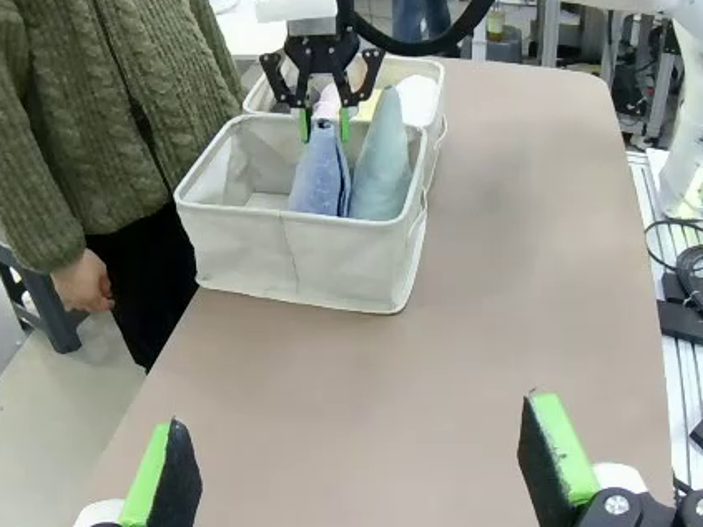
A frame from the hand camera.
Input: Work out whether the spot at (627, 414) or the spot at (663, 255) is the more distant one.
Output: The spot at (663, 255).
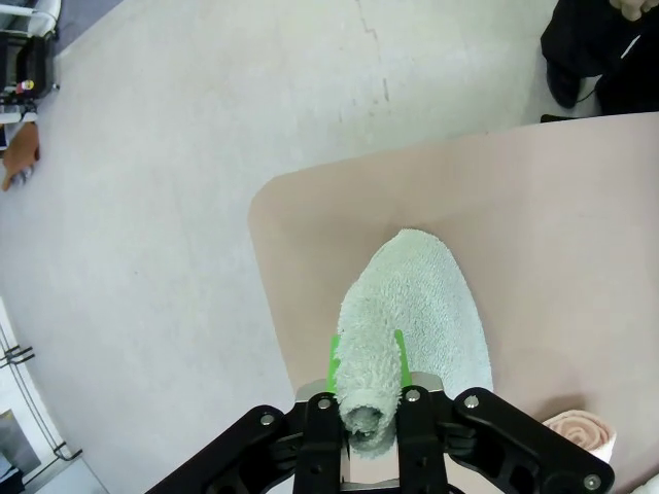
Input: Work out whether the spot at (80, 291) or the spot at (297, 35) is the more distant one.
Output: The spot at (80, 291).
